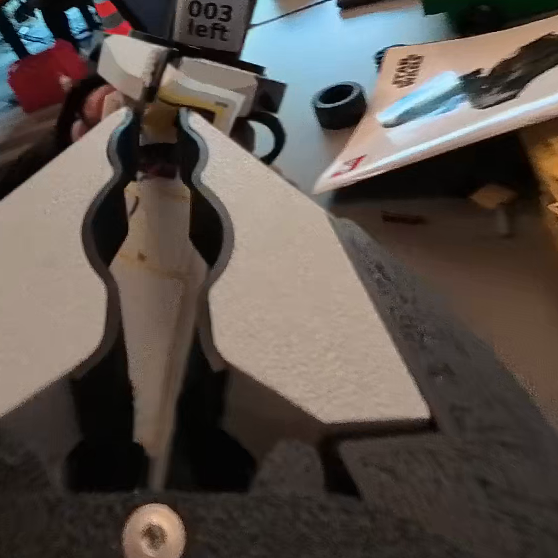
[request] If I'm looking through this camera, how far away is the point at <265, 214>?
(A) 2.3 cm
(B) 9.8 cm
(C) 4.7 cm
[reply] (B)
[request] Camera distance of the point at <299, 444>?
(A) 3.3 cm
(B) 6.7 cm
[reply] (B)
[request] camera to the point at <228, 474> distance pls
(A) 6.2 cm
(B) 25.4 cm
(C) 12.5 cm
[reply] (B)
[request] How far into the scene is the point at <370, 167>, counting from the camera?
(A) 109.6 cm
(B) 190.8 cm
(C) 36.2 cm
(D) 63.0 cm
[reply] (C)
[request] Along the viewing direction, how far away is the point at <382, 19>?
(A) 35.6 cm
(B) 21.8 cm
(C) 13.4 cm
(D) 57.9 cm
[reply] (D)
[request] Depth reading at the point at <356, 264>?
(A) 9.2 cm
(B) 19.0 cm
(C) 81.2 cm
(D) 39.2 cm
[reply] (A)
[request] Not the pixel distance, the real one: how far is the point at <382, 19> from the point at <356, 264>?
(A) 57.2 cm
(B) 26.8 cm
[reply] (A)
